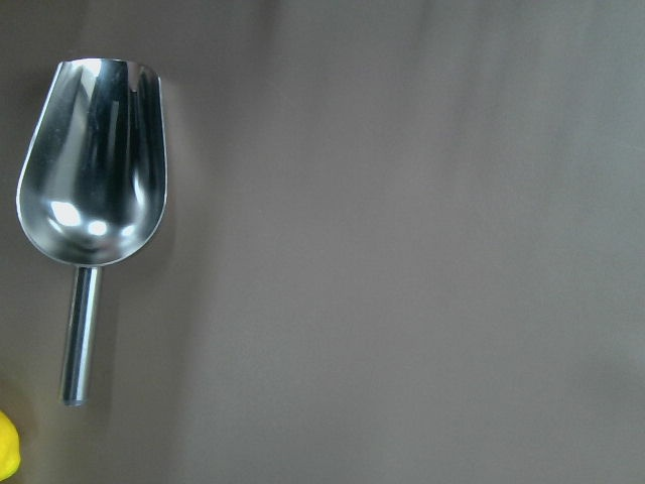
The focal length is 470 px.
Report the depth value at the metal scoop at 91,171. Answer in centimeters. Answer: 30.8 cm.
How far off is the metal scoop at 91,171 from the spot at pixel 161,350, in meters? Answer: 0.144 m.
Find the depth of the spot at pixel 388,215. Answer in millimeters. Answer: 356 mm.
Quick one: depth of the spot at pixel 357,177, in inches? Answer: 13.8 in.
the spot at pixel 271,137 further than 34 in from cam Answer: No.
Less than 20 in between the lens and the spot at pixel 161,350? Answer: Yes.
